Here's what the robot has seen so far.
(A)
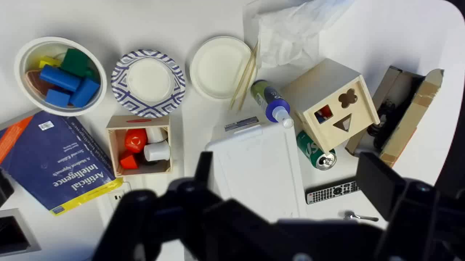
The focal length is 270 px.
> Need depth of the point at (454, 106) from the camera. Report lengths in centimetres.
About 82.0 cm from the camera.
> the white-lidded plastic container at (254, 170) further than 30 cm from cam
yes
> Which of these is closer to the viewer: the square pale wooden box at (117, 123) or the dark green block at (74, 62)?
The dark green block, I think.
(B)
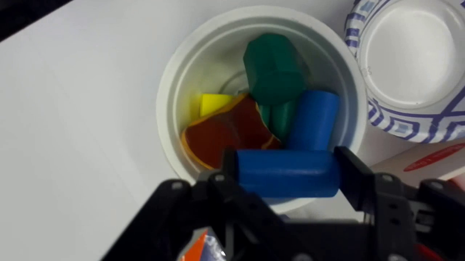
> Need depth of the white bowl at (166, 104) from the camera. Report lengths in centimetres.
19.9 cm, roughly.
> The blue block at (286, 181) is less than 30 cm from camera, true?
yes
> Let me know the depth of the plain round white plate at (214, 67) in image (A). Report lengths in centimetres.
Maybe 62.0 cm.
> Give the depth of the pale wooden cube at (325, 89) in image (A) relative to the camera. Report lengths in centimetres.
It's about 56.7 cm away.
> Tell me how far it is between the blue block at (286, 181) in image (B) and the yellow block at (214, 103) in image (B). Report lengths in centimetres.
Estimated: 9.5 cm.
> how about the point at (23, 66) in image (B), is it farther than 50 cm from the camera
no
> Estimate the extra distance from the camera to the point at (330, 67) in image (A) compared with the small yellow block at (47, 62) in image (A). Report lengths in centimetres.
Around 9.3 cm, I think.
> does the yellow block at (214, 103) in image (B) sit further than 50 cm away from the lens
no
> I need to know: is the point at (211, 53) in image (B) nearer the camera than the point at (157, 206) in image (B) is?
no
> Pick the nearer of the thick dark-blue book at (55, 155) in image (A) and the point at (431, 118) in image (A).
The thick dark-blue book at (55, 155) in image (A) is nearer the lens.
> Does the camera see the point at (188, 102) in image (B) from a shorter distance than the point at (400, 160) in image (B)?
yes
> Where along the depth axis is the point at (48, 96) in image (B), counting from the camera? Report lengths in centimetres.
The camera is 25.4 cm from the point at (48, 96) in image (B).
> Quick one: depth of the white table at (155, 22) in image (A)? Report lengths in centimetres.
55.1 cm from the camera.
